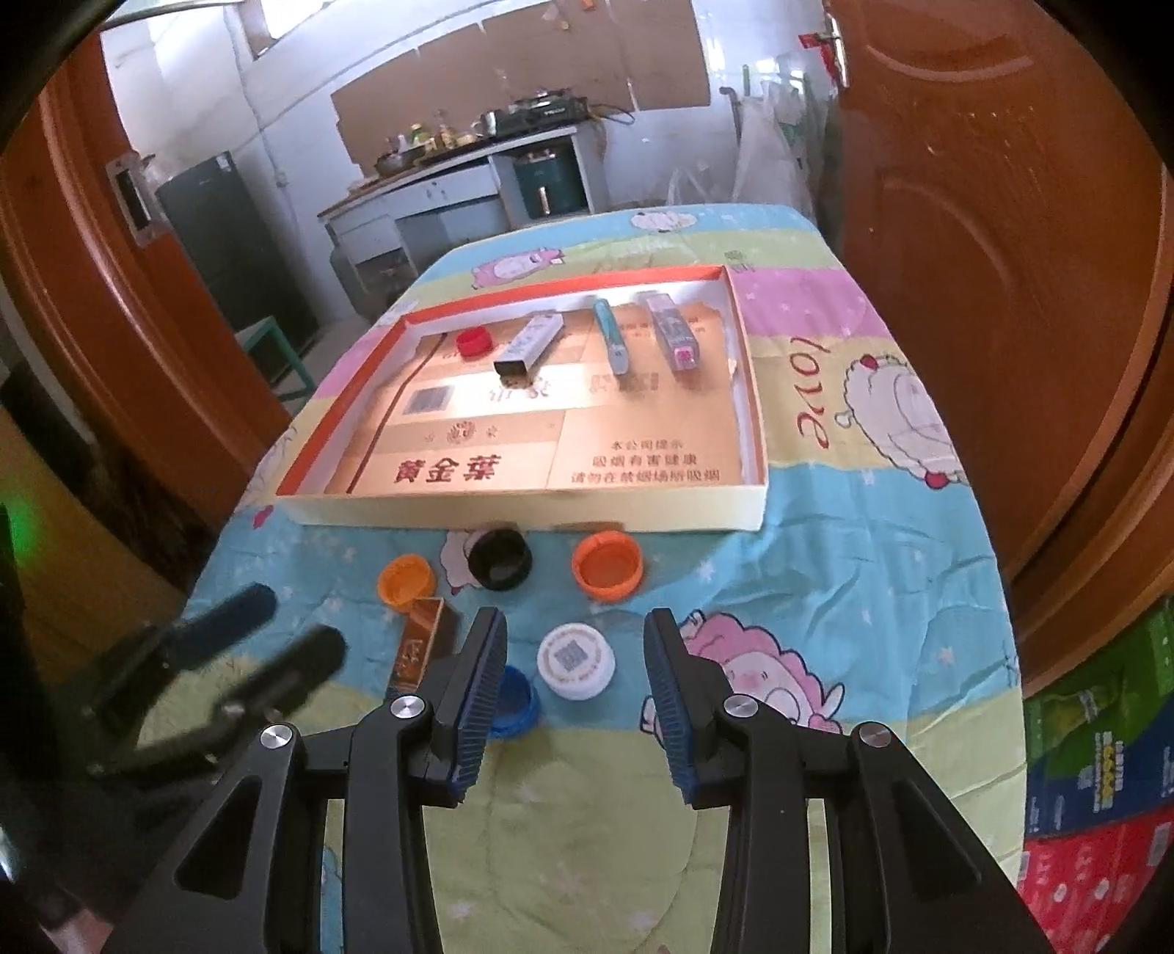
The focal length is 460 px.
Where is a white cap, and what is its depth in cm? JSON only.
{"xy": [577, 660], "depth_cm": 17.1}
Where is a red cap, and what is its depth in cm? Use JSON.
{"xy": [475, 343], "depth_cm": 35.3}
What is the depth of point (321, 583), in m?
0.246
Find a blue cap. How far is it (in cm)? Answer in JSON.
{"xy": [515, 713], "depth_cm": 16.5}
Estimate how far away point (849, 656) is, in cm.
15.3
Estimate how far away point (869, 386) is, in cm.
24.1
